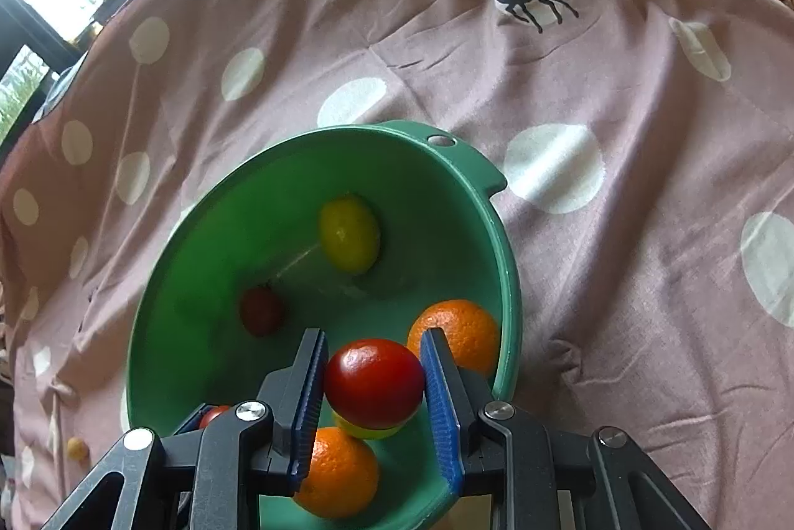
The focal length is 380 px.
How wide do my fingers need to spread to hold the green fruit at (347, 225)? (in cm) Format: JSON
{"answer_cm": 3.5}
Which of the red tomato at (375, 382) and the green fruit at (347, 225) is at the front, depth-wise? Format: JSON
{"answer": "red tomato"}
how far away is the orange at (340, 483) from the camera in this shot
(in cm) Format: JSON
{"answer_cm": 14.0}
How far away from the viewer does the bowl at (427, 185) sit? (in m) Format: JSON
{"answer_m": 0.172}
